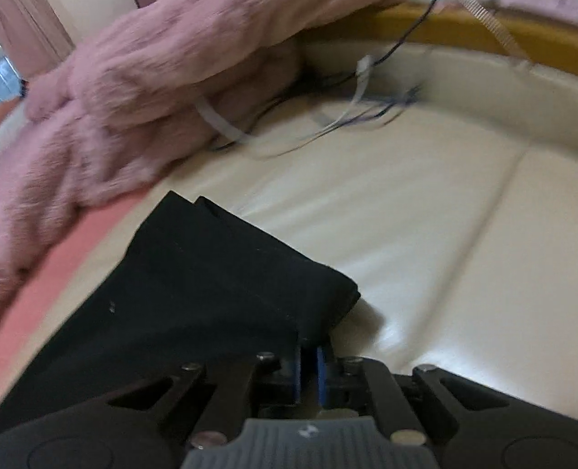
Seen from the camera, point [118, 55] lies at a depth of 258 millimetres.
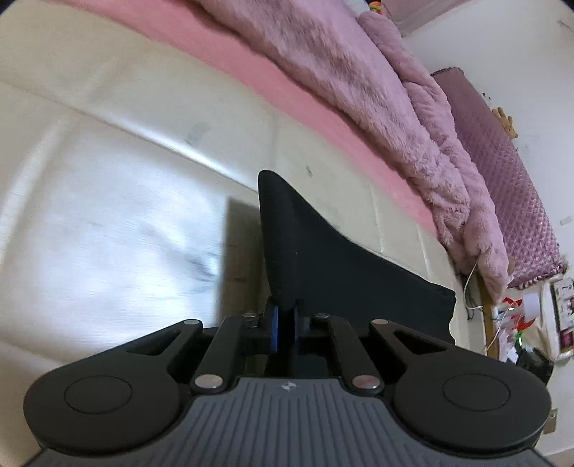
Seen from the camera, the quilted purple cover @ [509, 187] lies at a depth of 1241 millimetres.
